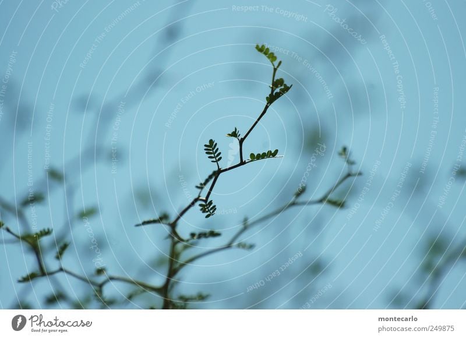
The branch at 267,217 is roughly 0.2 cm across.
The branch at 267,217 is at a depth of 33.6 cm.
